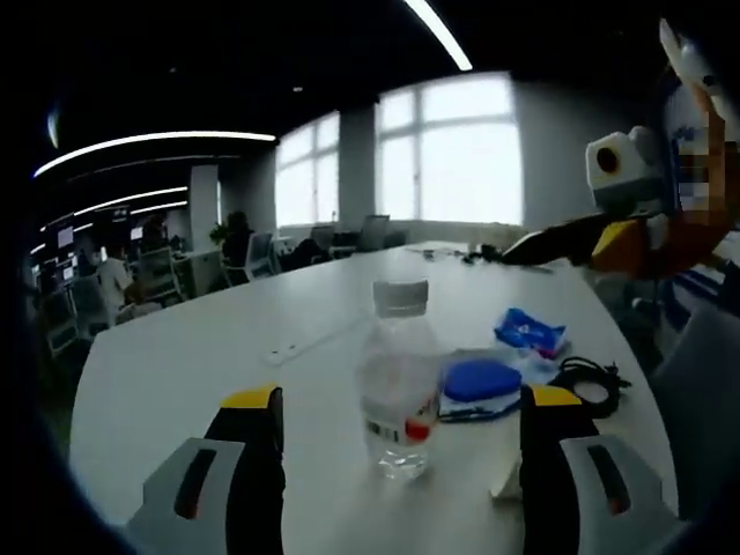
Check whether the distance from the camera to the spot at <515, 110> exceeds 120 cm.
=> Yes
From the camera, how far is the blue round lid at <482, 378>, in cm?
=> Its depth is about 29.1 cm.
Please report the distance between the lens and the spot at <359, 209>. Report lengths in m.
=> It's roughly 3.076 m from the lens.
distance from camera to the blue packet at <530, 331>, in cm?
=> About 40.0 cm.
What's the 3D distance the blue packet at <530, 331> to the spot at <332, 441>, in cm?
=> Roughly 37.5 cm in a straight line.
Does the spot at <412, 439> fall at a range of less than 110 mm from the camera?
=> No
